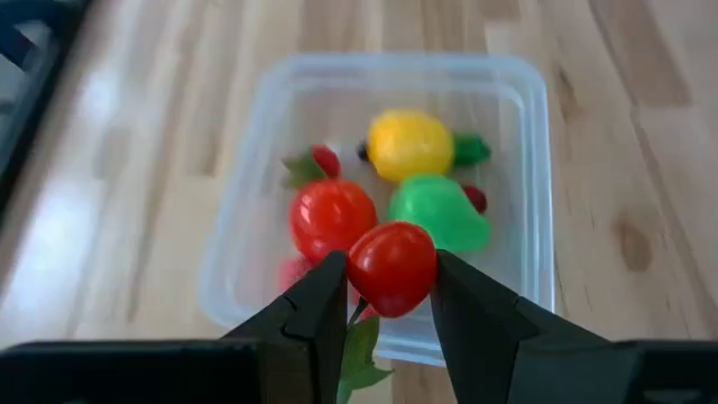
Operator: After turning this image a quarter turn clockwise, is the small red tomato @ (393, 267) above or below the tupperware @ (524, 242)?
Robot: above
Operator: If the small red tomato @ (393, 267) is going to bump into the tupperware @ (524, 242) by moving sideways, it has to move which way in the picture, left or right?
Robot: right
